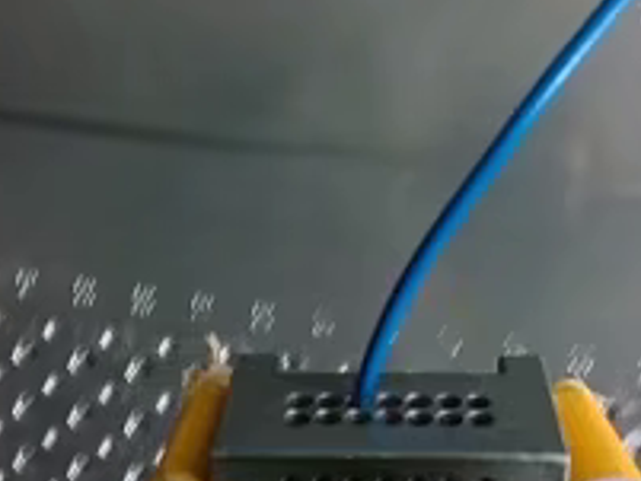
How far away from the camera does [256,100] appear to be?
0.29 metres

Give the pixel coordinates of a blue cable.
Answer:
(492,164)

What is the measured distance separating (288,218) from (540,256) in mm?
77

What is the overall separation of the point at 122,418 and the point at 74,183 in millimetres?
81

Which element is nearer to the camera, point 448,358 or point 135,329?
point 448,358

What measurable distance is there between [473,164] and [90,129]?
0.392ft

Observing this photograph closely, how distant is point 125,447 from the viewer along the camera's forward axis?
0.33 m

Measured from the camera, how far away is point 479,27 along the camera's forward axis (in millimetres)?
270

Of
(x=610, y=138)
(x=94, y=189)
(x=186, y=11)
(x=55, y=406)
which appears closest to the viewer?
(x=610, y=138)

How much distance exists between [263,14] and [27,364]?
0.14 meters

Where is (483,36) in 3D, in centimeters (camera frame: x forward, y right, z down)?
(27.0, 4.6, -5.8)

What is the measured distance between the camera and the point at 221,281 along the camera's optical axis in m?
0.31

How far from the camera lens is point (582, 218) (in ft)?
0.90

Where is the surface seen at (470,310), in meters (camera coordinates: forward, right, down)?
(0.289, 0.046, 0.021)

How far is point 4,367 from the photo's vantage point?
332 mm

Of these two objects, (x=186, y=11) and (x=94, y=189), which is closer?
(x=186, y=11)

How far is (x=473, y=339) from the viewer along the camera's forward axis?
291 mm

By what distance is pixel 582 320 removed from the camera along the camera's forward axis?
0.923 feet

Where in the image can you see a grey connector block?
(393, 447)
